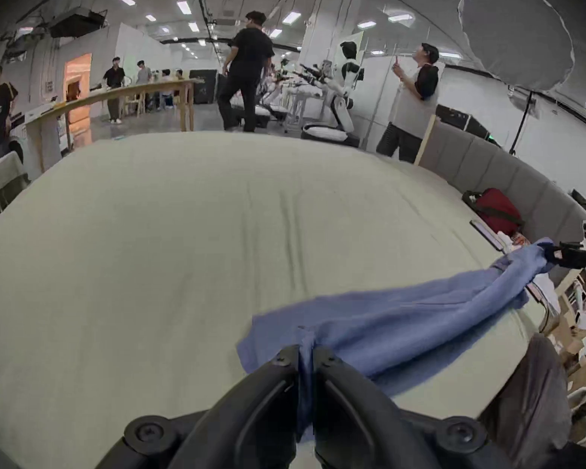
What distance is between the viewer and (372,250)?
333mm

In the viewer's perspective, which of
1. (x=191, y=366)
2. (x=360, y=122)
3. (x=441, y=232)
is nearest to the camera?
(x=191, y=366)

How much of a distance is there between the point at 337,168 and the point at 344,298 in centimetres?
54.2

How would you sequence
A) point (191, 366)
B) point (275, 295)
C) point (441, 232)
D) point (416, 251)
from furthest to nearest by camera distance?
point (441, 232) → point (416, 251) → point (275, 295) → point (191, 366)

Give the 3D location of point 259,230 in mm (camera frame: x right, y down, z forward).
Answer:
(-50, -7, 322)

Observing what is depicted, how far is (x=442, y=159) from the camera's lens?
3.360ft

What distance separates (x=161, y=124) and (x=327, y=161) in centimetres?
426.3

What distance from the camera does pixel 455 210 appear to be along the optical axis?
26.30 inches

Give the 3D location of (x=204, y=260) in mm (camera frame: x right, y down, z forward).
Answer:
(-110, 30, 250)

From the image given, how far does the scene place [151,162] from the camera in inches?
19.89

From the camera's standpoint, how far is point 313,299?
22.0 cm

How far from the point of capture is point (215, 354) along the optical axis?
159 millimetres

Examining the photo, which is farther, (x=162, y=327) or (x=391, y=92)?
(x=391, y=92)

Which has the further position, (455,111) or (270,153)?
(455,111)

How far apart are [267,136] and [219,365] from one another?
3.125 ft

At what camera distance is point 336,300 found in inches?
8.95

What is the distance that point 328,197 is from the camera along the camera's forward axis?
0.47m

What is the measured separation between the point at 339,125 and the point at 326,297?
107.86 inches

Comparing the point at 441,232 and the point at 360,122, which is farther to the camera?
the point at 360,122

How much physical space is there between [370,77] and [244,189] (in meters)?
3.89

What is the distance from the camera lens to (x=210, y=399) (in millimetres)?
125

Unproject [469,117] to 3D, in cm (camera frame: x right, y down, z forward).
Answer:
(313.9, -224.4, 261.9)

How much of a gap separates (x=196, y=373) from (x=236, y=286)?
0.344 ft
